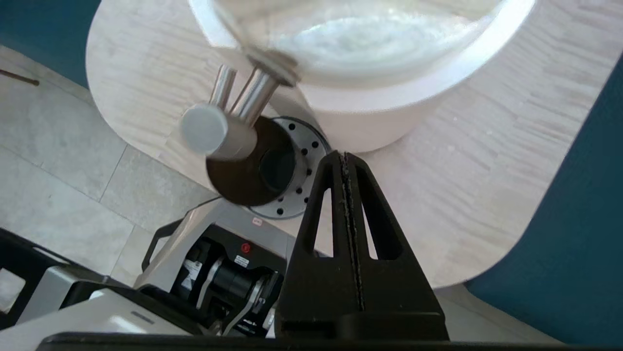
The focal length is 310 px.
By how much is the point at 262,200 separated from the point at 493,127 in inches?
11.76

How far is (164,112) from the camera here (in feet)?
1.487

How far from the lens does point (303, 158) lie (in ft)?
1.123

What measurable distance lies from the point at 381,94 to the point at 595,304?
77.2cm

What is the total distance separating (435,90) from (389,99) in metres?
0.025

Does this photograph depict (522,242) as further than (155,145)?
Yes

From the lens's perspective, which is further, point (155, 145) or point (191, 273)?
point (191, 273)

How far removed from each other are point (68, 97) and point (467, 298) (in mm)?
1850

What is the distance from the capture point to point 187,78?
1.454ft

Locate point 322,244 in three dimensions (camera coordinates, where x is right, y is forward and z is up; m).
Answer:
(0.014, 0.413, -0.090)

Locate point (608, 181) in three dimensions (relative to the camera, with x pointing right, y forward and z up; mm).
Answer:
(601, 622, -9)

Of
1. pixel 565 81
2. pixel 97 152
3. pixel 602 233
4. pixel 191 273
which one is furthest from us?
pixel 97 152

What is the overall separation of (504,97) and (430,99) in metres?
0.273

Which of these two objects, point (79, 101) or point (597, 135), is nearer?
point (597, 135)

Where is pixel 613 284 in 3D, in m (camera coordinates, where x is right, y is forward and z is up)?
(0.608, 0.621, -0.218)

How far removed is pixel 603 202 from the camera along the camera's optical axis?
623 millimetres

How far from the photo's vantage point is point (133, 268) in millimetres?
1348

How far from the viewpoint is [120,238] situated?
4.463ft

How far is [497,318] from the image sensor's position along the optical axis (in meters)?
1.065

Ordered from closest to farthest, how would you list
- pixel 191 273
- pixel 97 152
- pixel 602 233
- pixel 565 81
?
pixel 565 81 → pixel 602 233 → pixel 191 273 → pixel 97 152

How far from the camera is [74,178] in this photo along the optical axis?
1.396m

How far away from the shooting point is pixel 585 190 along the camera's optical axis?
62.8cm

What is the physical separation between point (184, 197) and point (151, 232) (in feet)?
0.721
